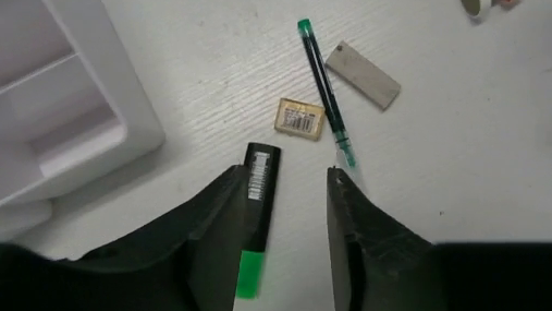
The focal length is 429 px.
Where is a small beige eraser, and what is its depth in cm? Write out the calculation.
Position in the image: (300, 118)
Edge pixels: (277, 113), (323, 124)
Span in pixels = sqrt((323 - 277)**2 + (124 - 113)**2) = 47 px
True span ~ 3.3 cm
Distance from the camera = focal length * true span / span in pixels = 429 * 3.3 / 47 = 30.1 cm
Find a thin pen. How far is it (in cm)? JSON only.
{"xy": [326, 92], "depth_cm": 30.7}
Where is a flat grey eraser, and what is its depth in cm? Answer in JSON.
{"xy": [362, 74], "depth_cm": 30.3}
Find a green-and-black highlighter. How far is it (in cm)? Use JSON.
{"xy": [253, 217], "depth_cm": 29.0}
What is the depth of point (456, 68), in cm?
31.5
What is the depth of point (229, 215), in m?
0.120
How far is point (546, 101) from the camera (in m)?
0.313
